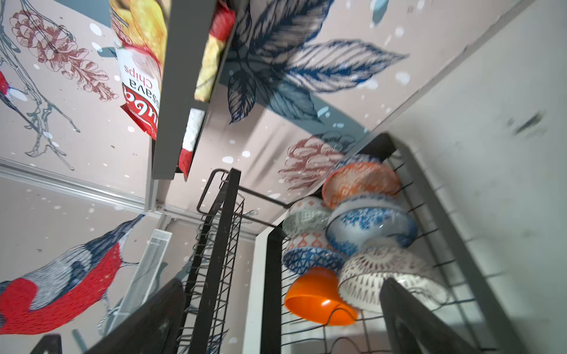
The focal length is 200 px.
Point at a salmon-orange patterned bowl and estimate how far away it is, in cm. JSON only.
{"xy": [363, 177], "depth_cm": 29.5}
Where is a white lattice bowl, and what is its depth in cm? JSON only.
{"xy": [381, 262], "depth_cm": 20.8}
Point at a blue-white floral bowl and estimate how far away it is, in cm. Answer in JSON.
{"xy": [345, 240], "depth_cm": 29.2}
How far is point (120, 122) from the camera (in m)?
0.497
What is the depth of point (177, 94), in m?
0.246
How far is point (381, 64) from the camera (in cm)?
36.9
